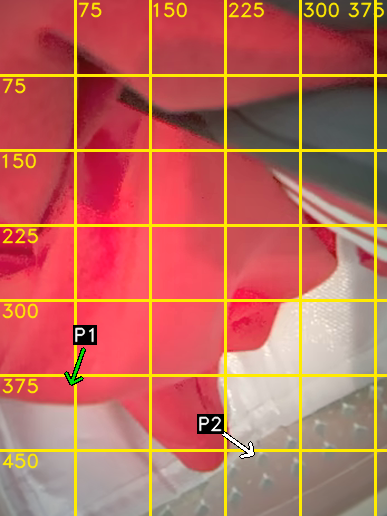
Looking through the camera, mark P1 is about 6.2 in away.
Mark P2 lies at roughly 9.9 in from the camera.
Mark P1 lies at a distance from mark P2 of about 4.5 in.
